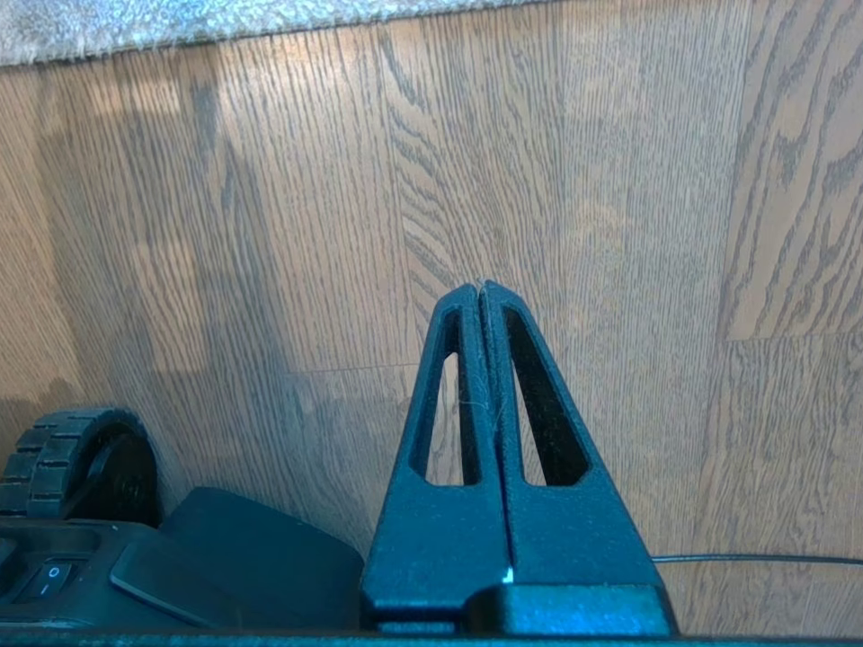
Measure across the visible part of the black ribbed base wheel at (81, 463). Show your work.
True size: about 12.2 cm
Opposite edges: (8, 459), (156, 468)
Size in pixels = sqrt((156 - 8)^2 + (468 - 459)^2) = 148 px
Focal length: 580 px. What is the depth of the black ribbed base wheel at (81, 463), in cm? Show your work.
Distance from the camera = focal length * true size / size in pixels = 580 * 12.2 / 148 = 47.8 cm
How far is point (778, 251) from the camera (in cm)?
44.5
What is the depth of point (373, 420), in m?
0.532
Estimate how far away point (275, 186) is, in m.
0.446
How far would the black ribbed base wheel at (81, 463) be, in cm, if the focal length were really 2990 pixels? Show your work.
Distance from the camera = focal length * true size / size in pixels = 2990 * 12.2 / 148 = 246.5 cm
